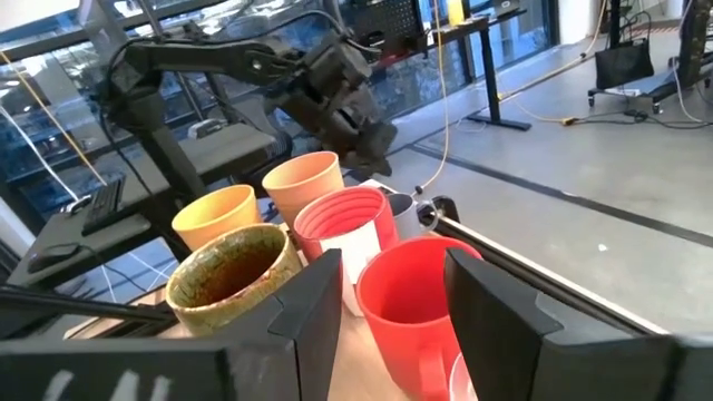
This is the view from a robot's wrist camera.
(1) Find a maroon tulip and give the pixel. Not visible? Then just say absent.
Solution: absent
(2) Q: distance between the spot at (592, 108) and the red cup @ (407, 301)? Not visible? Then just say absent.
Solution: Approximately 3.43 m
